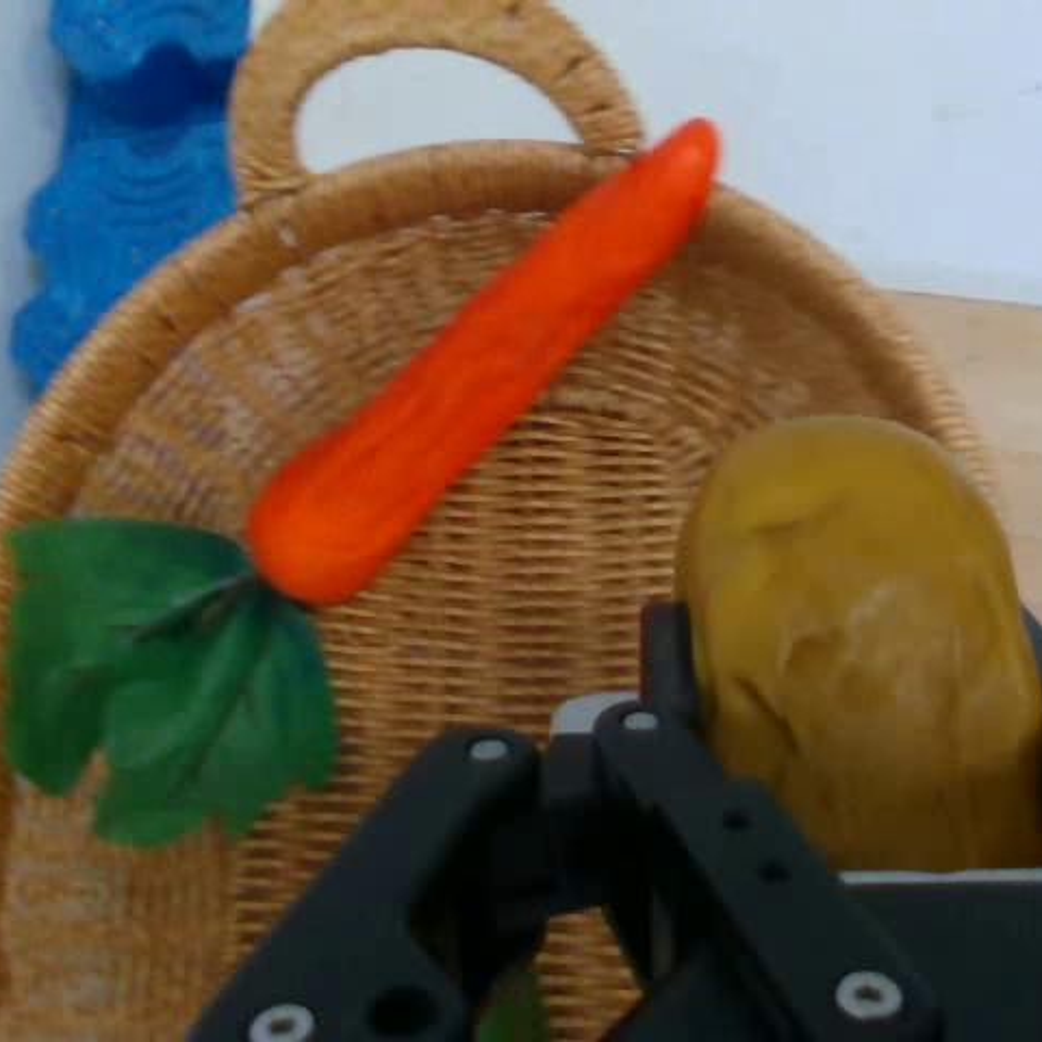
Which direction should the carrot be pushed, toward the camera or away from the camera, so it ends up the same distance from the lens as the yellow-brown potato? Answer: toward the camera
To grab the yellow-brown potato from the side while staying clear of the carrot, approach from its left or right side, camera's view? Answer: right
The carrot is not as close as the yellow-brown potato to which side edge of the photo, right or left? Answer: right
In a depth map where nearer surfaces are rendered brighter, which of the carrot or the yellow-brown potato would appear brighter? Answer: the yellow-brown potato
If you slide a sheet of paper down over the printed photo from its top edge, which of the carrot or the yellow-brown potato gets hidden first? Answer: the carrot
